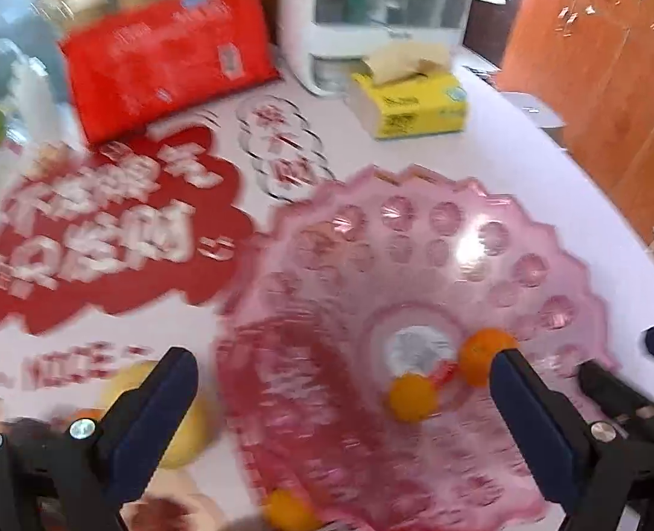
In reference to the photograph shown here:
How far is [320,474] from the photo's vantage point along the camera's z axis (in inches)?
6.75

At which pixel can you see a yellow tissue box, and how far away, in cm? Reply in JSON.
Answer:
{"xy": [411, 104], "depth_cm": 40.5}

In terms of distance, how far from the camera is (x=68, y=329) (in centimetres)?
26.4

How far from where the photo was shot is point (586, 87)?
133.2 cm

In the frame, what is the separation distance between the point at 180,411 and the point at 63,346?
242mm

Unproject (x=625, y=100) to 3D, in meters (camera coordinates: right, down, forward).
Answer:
(1.359, -0.741, 1.155)

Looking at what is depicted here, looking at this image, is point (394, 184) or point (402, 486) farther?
point (394, 184)

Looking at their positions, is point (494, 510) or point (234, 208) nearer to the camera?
point (494, 510)

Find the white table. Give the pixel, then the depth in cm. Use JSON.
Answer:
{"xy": [511, 131], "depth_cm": 47.9}

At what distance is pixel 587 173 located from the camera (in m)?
1.51

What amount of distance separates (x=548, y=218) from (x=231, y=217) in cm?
35.2

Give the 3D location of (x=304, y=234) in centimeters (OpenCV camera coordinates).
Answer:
(-1.7, -2.2, 27.2)

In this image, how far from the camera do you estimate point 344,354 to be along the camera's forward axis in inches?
10.78

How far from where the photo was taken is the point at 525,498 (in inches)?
6.16

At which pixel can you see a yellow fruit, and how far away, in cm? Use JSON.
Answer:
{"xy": [188, 436], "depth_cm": 18.6}

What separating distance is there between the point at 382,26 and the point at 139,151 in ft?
1.14

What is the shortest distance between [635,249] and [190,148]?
22.92 inches

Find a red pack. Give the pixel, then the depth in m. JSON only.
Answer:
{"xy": [167, 65], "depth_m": 0.383}

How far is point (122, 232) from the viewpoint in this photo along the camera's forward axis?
329mm

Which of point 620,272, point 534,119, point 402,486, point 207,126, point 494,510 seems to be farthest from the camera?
point 534,119

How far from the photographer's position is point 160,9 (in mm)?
338
